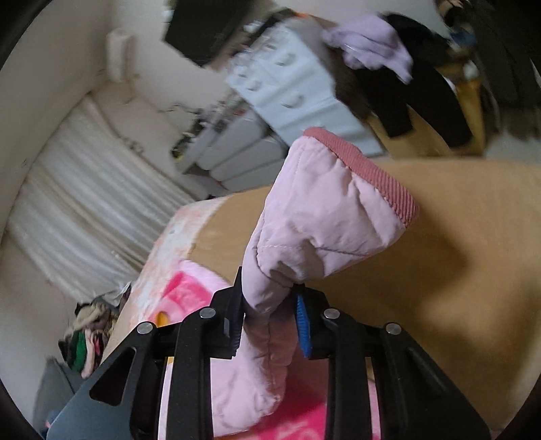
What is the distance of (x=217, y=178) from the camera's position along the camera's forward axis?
7.002 feet

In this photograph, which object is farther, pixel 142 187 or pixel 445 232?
pixel 142 187

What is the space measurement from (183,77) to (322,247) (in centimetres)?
213.3

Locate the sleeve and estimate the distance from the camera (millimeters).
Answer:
[325,217], 77 millimeters

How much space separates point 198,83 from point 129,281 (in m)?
2.409

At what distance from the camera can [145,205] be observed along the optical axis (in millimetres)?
2331

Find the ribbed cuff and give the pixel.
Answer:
[369,173]

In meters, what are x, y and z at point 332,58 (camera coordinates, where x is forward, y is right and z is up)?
(0.706, 0.291, 0.760)

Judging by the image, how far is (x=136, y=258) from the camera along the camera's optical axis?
2.186 metres

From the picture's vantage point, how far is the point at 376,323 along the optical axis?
0.513 feet

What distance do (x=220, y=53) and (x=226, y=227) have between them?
54.29 inches

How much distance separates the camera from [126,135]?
209.9cm

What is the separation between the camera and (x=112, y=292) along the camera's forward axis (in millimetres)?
2004

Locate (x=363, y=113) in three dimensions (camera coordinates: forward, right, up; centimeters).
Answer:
(67.3, 36.8, 42.7)

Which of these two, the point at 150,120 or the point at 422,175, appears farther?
the point at 150,120

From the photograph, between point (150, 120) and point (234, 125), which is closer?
point (234, 125)

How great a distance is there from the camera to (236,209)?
0.567 meters

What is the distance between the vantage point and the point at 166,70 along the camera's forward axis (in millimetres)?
1454

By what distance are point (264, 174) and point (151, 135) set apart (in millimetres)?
1871
